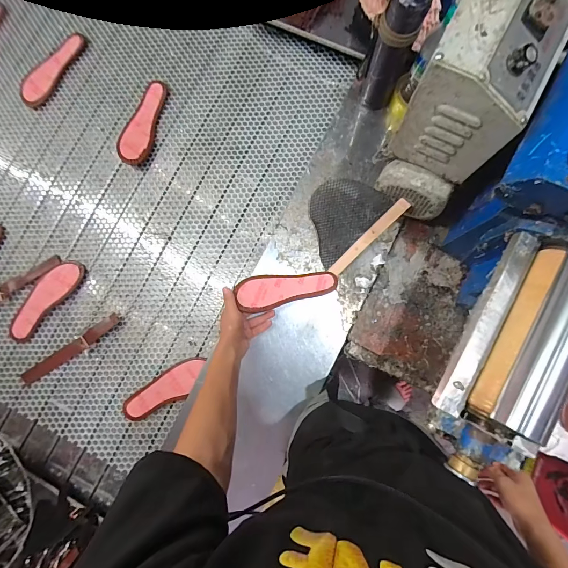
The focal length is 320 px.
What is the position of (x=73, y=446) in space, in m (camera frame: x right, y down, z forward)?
(-0.472, 0.365, 0.722)

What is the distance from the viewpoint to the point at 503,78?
1.235ft

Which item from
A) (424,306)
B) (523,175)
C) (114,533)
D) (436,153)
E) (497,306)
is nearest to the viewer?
(114,533)

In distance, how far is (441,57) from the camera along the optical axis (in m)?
0.371

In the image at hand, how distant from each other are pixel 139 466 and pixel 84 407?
526 mm

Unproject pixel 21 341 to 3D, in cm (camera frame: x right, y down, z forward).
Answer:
(-59.4, 13.0, 72.8)

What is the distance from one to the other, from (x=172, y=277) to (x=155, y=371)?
220mm

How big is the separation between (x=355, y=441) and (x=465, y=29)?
533 millimetres

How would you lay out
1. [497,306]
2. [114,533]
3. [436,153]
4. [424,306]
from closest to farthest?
1. [114,533]
2. [497,306]
3. [436,153]
4. [424,306]

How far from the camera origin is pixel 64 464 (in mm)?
722

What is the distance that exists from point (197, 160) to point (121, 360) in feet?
1.674

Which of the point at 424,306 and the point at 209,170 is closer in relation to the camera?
the point at 424,306

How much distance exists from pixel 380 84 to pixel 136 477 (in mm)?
811

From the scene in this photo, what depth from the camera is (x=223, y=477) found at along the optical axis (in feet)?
1.340

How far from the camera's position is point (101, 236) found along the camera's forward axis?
2.551 feet

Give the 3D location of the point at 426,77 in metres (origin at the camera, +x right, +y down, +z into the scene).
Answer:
(0.175, -0.254, 0.397)

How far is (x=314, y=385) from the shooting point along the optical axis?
686mm

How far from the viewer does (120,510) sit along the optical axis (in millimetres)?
266

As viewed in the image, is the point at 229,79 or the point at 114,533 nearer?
the point at 114,533

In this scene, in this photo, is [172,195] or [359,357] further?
[172,195]

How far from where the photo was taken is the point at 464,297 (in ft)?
1.965

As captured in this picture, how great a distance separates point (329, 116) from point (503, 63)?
47.3cm

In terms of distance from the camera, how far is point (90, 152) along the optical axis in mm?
798
